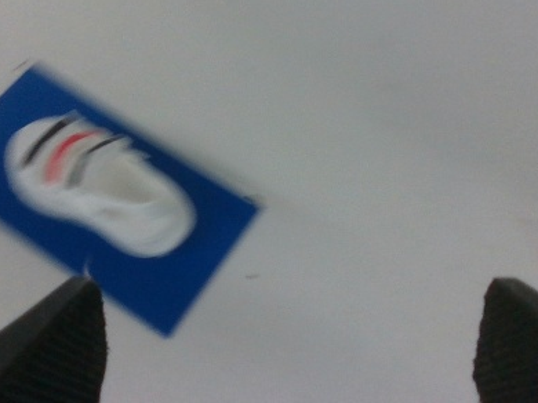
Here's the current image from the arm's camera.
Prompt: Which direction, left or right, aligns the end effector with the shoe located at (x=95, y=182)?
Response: left

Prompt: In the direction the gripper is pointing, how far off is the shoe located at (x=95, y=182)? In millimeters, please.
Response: 228 millimeters

